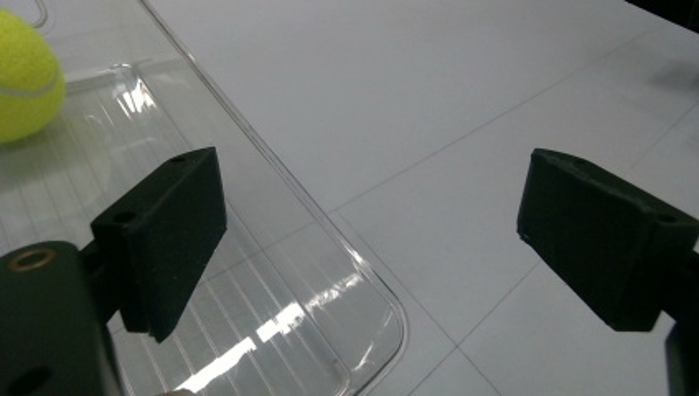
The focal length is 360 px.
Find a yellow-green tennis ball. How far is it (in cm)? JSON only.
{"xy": [25, 78], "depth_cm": 16.5}
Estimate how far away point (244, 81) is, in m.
0.254
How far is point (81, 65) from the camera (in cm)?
24.1
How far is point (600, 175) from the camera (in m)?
0.079
